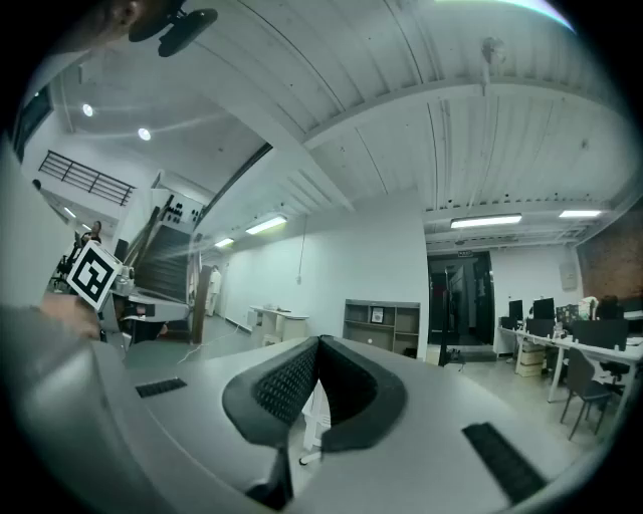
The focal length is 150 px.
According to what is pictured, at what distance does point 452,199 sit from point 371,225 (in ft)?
4.95

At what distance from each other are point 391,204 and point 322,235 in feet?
4.08

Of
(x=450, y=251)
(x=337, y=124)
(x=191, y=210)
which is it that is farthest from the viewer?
(x=191, y=210)

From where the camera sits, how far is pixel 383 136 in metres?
1.28

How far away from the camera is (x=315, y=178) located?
200.9cm

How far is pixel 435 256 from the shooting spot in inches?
130.90

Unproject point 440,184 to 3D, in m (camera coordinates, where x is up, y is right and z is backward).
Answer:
(1.084, 1.722, -1.712)

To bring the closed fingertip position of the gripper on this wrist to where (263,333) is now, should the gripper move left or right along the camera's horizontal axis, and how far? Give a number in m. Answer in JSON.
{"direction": "left", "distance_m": 0.865}

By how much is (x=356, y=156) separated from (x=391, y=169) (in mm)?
503

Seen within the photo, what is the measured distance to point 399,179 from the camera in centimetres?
182.4

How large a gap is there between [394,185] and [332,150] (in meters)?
1.04

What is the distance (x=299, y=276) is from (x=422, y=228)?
2.04m

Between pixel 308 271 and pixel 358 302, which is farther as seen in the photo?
pixel 308 271

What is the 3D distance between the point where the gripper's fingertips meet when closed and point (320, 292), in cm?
223.4

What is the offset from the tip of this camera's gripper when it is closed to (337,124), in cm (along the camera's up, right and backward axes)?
(125.0, 14.6, -97.1)

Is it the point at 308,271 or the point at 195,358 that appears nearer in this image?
the point at 195,358

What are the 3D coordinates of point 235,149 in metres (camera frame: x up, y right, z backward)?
(1.817, -1.415, -1.961)

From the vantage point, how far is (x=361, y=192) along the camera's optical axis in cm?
220.6

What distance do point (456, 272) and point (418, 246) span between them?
566 mm

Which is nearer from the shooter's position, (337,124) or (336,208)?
(337,124)

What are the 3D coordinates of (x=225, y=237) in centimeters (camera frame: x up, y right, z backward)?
(61.4, -272.0, -383.7)

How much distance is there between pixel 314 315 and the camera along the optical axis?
2.23 m

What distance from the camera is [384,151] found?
1.46 m

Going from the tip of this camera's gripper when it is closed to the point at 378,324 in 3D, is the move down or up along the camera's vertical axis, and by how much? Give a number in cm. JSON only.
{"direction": "down", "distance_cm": 72.5}

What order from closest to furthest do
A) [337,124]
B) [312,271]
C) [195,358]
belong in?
[337,124] → [195,358] → [312,271]

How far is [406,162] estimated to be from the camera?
5.032ft

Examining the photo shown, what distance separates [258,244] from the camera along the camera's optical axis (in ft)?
12.62
